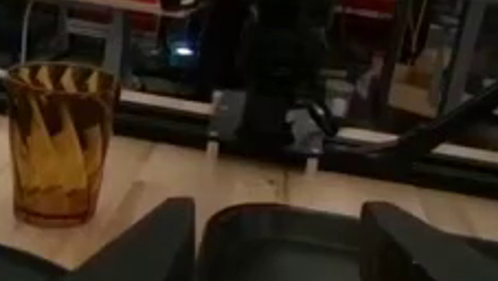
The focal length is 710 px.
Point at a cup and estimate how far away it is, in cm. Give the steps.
Location: (60, 95)
Edge pixels: (63, 64), (63, 225)
Size in the image = 225 - 64 = 161 px
True size ≈ 12.9 cm
Distance from the camera = focal length × true size / size in the image = 710 × 12.9 / 161 = 56.9 cm
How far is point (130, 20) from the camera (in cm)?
295.5
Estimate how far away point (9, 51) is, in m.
3.353
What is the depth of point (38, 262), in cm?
43.1
